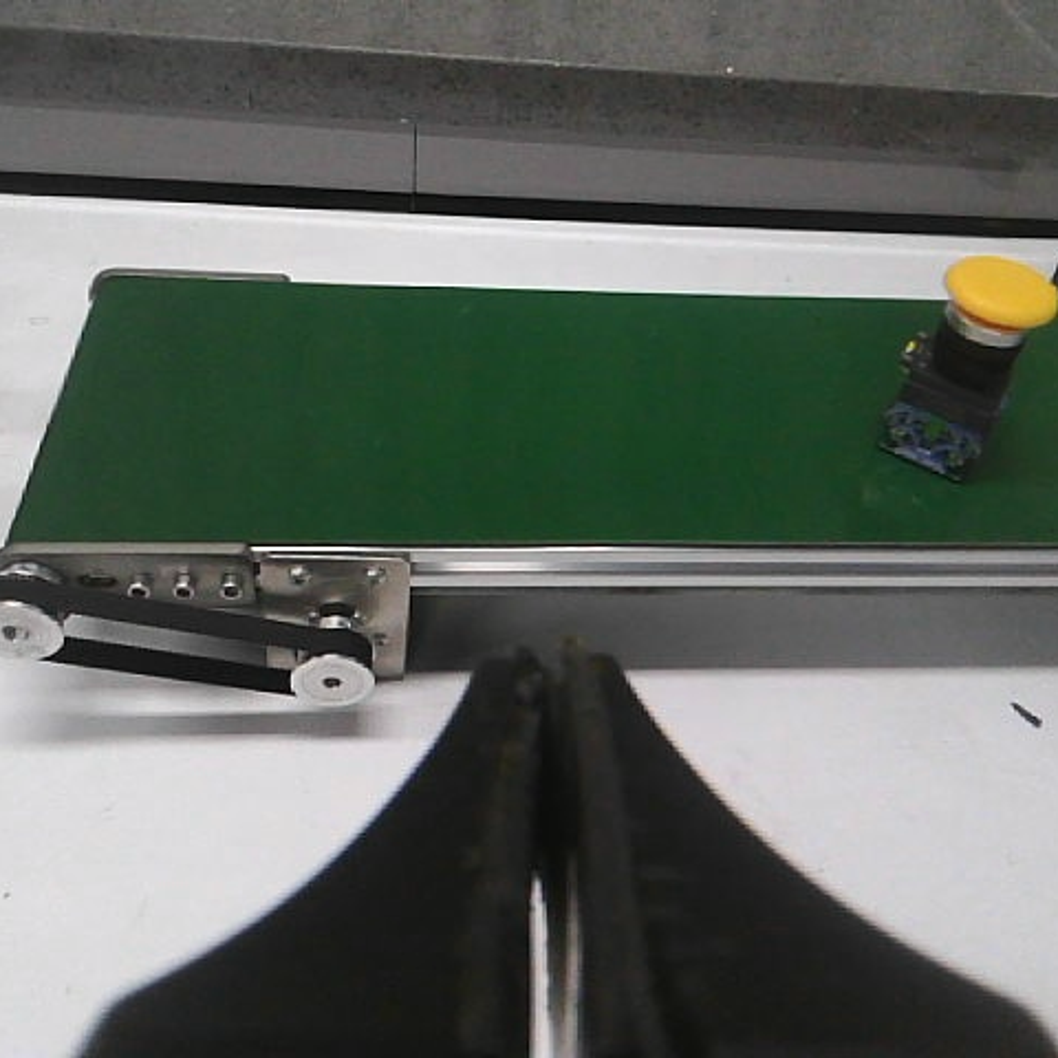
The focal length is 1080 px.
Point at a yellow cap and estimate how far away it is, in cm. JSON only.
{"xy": [999, 292], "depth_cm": 38.0}
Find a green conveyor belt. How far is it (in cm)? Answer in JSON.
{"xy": [256, 413], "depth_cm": 39.8}
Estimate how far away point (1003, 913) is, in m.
0.361
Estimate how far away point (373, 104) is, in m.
0.584
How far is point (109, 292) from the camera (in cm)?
43.9
